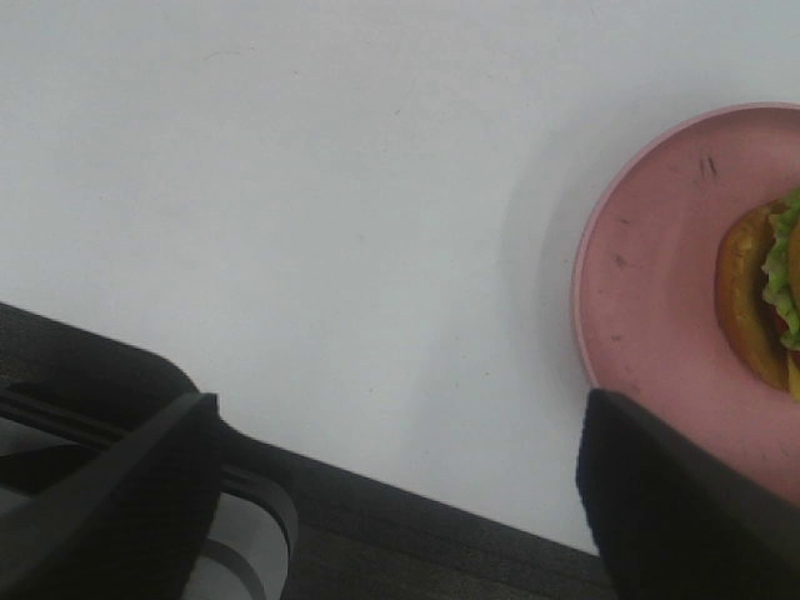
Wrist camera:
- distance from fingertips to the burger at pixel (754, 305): 25.0 cm
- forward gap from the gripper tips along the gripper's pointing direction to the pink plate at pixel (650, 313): 18.0 cm
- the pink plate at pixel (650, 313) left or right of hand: Right
